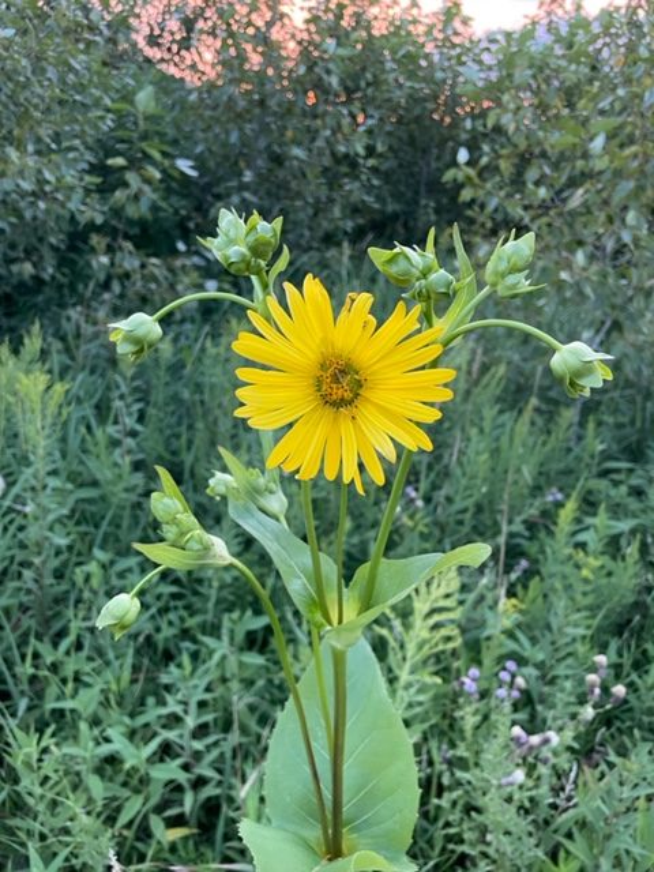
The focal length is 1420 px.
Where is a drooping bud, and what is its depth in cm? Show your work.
Position in the image: (579, 368)
Edge pixels: (549, 361), (612, 378)
Apparent size = √((612 - 549)² + (378 - 361)²) = 65 px
Actual size ≈ 2.2 cm
Depth = focal length × actual size / apparent size = 1420 × 2.2 / 65 = 48.1 cm
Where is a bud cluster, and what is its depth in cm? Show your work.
Position in the image: (414, 270)
Edge pixels: (369, 248), (453, 289)
Apparent size = √((453 - 369)² + (289 - 248)²) = 93 px
Actual size ≈ 3.1 cm
Depth = focal length × actual size / apparent size = 1420 × 3.1 / 93 = 47.3 cm
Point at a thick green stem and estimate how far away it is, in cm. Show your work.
Position in the image: (293, 692)
Edge pixels: (244, 564), (329, 845)
Apparent size = √((329 - 244)² + (845 - 564)²) = 294 px
Actual size ≈ 10.5 cm
Depth = focal length × actual size / apparent size = 1420 × 10.5 / 294 = 50.7 cm
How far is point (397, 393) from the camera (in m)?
0.464
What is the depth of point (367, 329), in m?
0.457
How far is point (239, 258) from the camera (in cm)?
48.5
